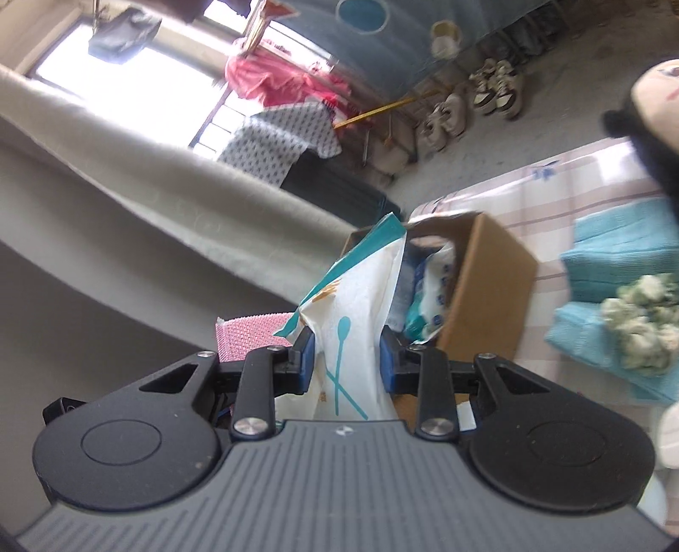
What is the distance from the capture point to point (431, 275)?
1.303 ft

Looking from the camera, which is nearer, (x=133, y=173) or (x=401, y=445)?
(x=401, y=445)

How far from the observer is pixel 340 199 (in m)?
1.241

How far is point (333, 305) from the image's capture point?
133mm

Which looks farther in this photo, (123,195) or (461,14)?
(461,14)

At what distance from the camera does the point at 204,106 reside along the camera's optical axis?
1.641 meters

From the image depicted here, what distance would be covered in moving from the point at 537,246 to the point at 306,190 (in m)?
0.936

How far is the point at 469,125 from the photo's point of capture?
1.255 meters

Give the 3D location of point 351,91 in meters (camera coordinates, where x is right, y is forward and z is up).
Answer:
(0.040, 1.671, 0.988)

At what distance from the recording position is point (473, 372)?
0.272 ft

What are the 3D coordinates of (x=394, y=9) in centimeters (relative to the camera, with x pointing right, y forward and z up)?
(20.3, 99.4, 102.6)

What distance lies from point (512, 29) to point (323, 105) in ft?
2.901

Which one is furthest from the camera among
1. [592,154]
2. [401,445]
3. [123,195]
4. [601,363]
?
[123,195]

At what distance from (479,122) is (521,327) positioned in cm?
116.8

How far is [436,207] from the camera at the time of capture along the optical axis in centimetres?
55.5

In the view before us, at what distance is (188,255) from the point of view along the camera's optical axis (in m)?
0.838

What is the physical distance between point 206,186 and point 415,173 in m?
1.007
